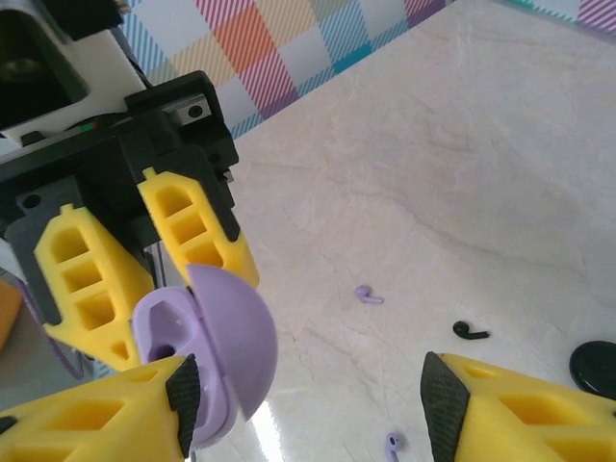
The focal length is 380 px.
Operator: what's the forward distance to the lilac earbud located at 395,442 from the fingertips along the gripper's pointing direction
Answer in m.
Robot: 0.151 m ahead.
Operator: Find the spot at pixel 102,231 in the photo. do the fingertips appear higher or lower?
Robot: In the photo, the fingertips appear lower than the spot at pixel 102,231.
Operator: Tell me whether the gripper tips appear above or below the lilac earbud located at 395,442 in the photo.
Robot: The gripper tips appear above the lilac earbud located at 395,442 in the photo.
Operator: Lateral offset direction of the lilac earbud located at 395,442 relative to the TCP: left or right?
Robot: The lilac earbud located at 395,442? right.
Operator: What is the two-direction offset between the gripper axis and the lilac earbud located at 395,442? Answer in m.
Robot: You'd move 0.080 m right and 0.245 m down.
